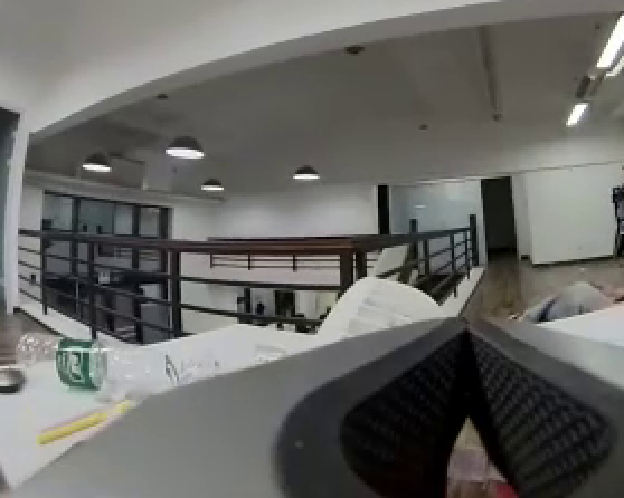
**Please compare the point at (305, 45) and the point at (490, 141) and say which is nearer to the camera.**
The point at (305, 45)

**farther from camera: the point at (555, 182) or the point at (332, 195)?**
The point at (332, 195)

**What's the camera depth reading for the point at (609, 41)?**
1.9 meters

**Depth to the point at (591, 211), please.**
4.1 meters

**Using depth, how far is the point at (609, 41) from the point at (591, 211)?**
3.2 meters

